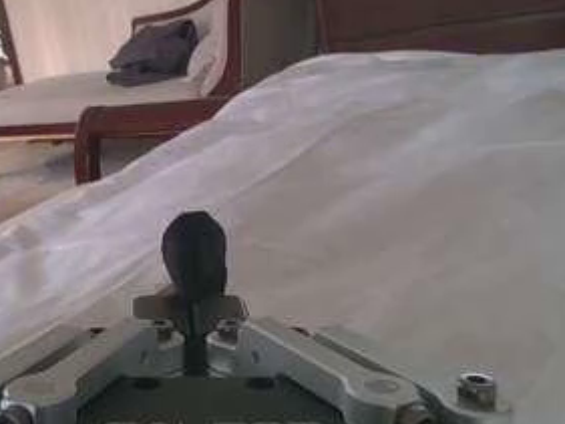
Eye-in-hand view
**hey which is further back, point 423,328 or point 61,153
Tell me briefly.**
Farther: point 61,153

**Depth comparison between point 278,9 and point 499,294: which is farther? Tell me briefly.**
point 278,9

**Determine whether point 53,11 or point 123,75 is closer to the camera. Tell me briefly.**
point 123,75

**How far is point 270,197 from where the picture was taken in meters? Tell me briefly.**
Approximately 0.78 m.

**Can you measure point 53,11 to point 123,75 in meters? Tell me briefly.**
Approximately 1.12 m.

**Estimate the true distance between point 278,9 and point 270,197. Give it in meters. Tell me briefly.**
They're about 2.46 m apart.

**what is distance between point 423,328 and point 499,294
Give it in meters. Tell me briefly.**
I'd say 0.06 m.

